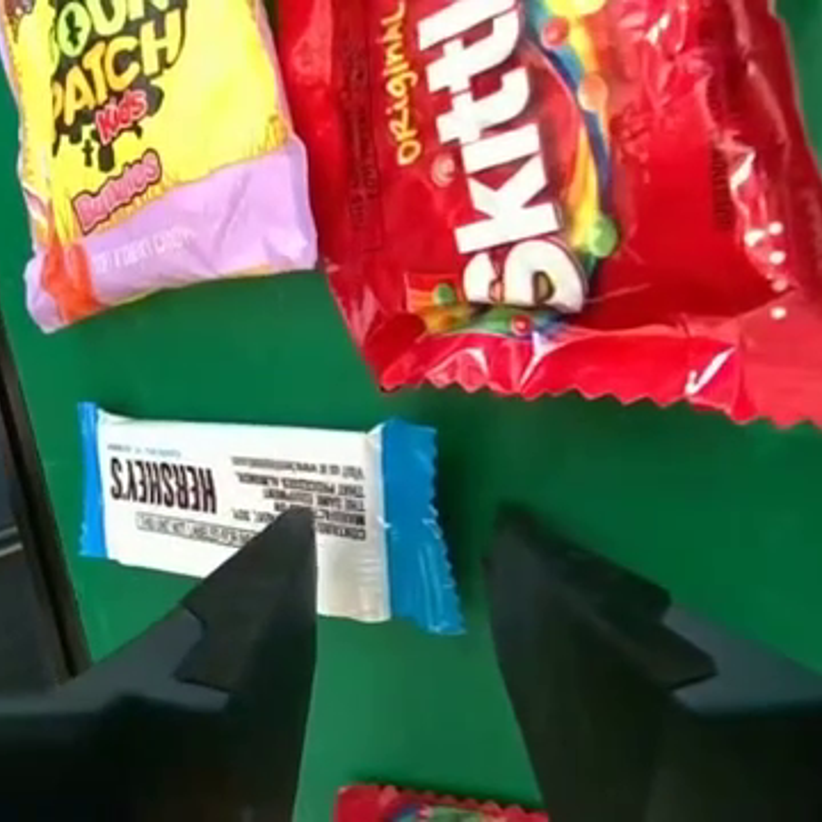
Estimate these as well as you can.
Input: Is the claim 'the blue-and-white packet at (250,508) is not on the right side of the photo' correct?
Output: Yes.
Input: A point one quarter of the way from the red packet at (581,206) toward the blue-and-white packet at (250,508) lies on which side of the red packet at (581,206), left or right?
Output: Left.
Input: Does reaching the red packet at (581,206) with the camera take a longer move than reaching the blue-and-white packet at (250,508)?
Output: No.
